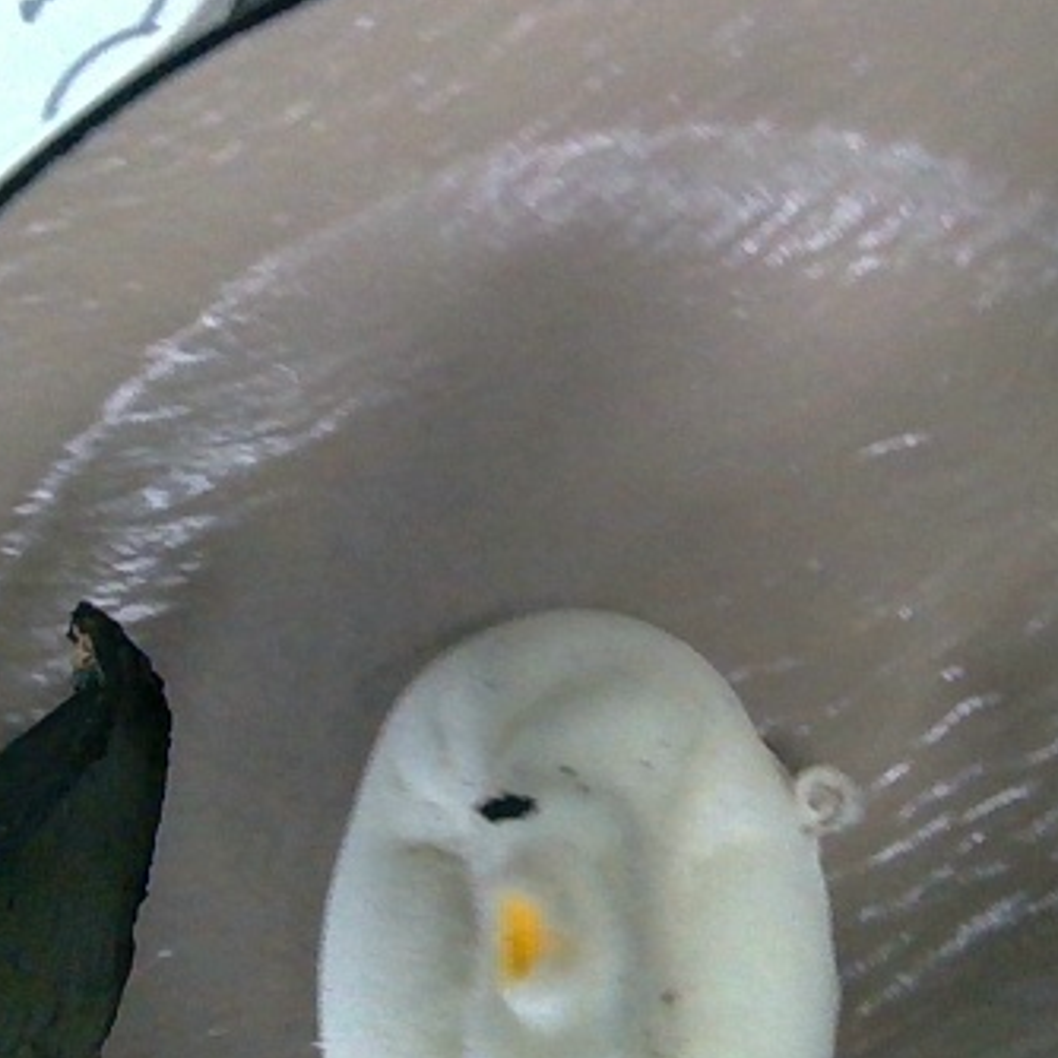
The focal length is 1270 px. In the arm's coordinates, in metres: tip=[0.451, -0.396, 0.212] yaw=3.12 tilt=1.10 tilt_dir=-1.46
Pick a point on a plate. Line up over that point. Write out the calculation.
Plate: at (955, 308)
Going straight down, the gripper lands at: (686, 731)
Offset right in the image ≈ 0.030 m
Offset up in the image ≈ 0.051 m
Image right, in the arm's axes = (cos(yaw), sin(yaw)) = (cos(3.12), sin(3.12)) = (-1.000, 0.022)
Image up, in the arm's axes = (-sin(yaw), cos(yaw)) = (-0.022, -1.000)
Move = offset right × image right + offset up × image up = 0.030 × (-1.000, 0.022) + 0.051 × (-0.022, -1.000) = (-0.031, -0.050) m
Target = tip + move = (0.451, -0.396) + (-0.031, -0.050) = (0.420, -0.446) m
Distance to move = √((-0.031)² + (-0.050)²) = 0.059 m
Lined up before moving (within 0.02 m)? 0.059 ≥ 0.02, so no
